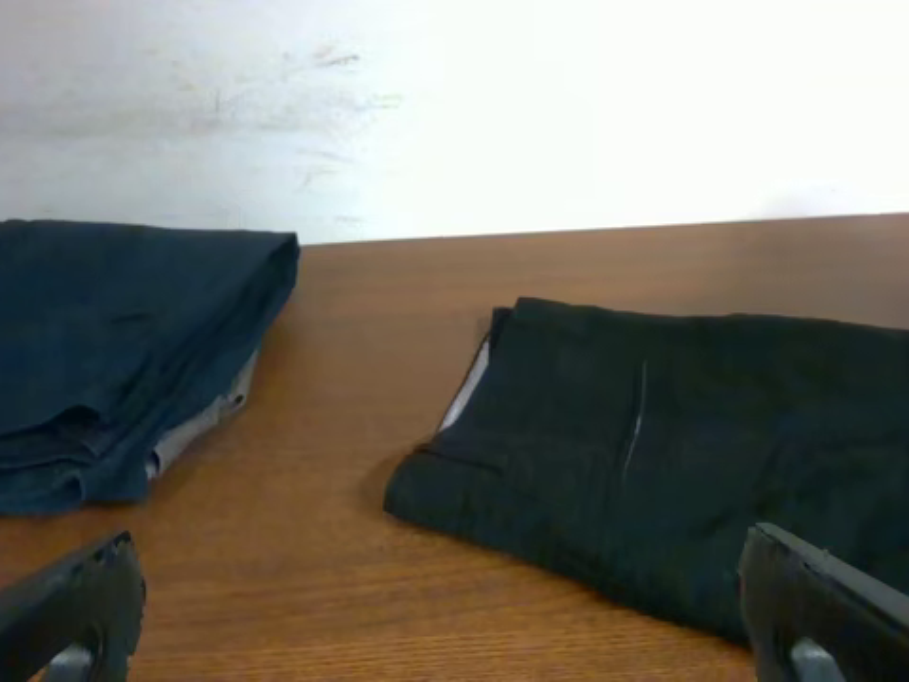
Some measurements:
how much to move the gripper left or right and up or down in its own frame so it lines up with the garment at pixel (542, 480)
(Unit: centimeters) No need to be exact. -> The gripper should go 5 centimeters to the right and 14 centimeters down.
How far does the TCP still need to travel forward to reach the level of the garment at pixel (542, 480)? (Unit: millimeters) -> Roughly 197 millimeters ahead of the tips.
